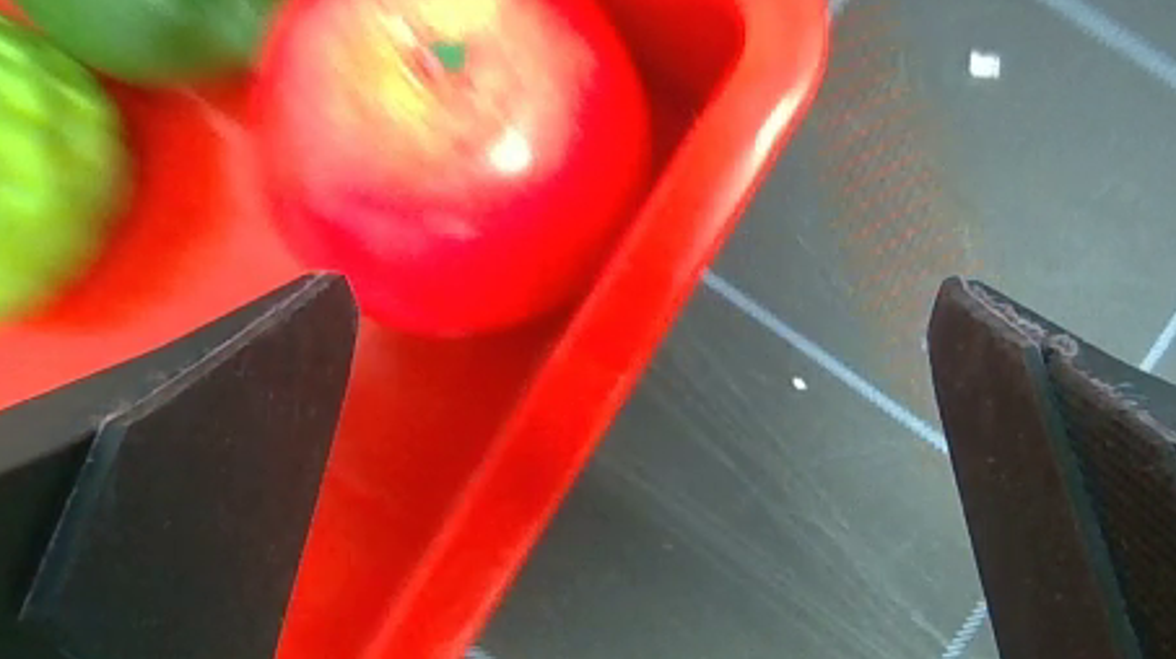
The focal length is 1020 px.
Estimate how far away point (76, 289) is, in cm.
24.8
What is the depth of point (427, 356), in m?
0.241
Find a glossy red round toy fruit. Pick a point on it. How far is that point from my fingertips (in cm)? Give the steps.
Where the fingertips would meet: pixel (636, 313), depth: about 14.9 cm
Glossy red round toy fruit: pixel (453, 128), depth: about 17.5 cm
Ahead = object depth - fingertip depth = 17.5 - 14.9 = 2.6 cm
Right of the fingertips: about -3.2 cm
Down from the fingertips: about -2.9 cm
Total distance = sqrt(ahead^2 + right^2 + down^2) = sqrt(2.6^2 + (-3.2)^2 + (-2.9)^2) = 5.0 cm
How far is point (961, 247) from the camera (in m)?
0.243
